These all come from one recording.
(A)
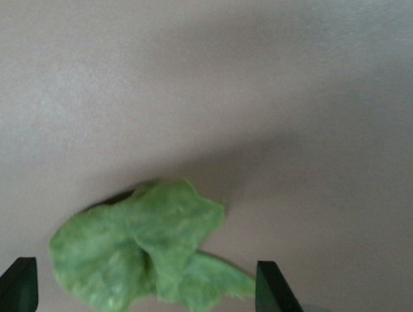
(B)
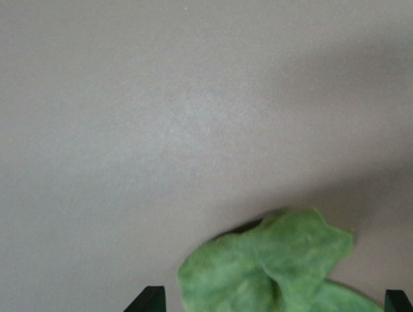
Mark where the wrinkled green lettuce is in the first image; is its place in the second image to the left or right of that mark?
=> right
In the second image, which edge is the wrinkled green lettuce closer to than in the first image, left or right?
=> right
